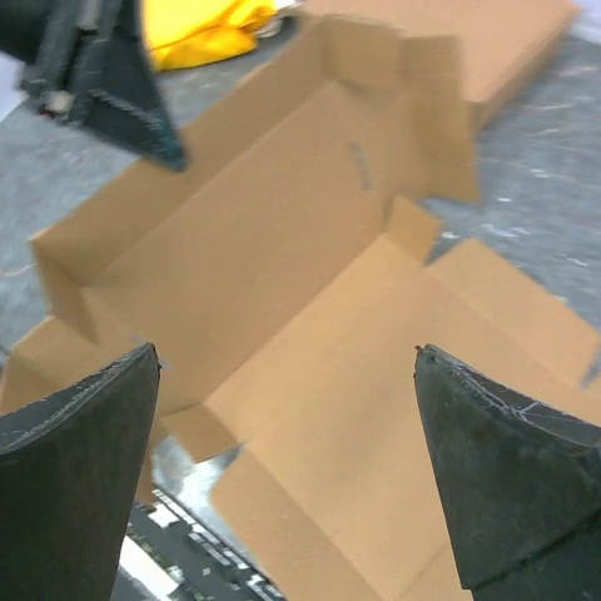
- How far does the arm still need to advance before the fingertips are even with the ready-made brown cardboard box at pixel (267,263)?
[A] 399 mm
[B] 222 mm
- B
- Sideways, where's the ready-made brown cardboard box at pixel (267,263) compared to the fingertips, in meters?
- Left 0.018 m.
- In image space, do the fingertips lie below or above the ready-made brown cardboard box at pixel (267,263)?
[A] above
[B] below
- B
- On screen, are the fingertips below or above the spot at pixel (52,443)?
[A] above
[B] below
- A
